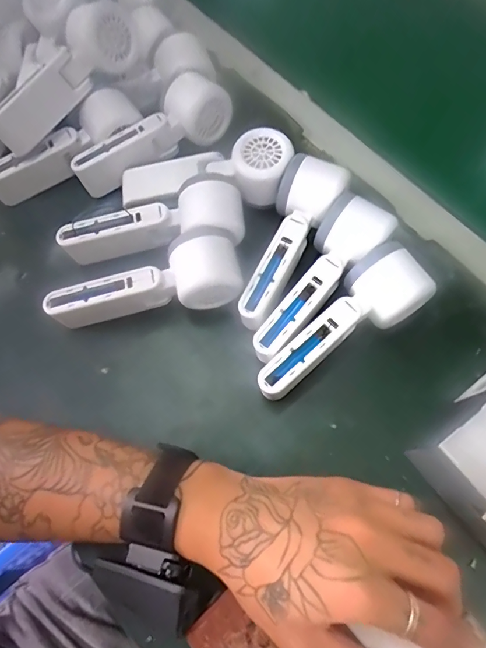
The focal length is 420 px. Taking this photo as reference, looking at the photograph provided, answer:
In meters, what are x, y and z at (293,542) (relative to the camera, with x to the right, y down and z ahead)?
(0.028, 0.120, 0.231)

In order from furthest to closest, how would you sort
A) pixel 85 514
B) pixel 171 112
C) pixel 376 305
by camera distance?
pixel 171 112 > pixel 376 305 > pixel 85 514

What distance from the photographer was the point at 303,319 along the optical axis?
339 millimetres

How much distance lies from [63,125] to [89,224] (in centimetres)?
10.8

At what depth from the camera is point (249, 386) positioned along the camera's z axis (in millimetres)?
367

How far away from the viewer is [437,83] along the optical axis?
1.164m

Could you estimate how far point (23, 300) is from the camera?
0.396 meters

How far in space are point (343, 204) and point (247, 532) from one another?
0.853ft

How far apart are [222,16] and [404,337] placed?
1.069 meters

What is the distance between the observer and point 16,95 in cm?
36.1

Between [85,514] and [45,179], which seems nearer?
[85,514]

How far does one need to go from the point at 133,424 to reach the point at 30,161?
0.867 feet

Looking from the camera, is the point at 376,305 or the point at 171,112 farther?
the point at 171,112

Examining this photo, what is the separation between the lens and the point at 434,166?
4.399 ft

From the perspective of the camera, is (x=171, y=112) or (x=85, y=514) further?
(x=171, y=112)

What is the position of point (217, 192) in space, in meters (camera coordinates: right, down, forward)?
(-0.023, -0.118, 0.376)

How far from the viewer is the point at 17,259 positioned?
1.332 feet

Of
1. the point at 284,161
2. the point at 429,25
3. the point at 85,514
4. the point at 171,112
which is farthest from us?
the point at 429,25

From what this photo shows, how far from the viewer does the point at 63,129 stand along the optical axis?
1.315 ft

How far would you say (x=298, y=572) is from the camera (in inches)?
8.77

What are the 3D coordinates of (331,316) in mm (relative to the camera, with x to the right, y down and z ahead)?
(71, -6, 335)

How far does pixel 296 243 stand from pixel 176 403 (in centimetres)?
17.2

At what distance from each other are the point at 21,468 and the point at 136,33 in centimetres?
40.3
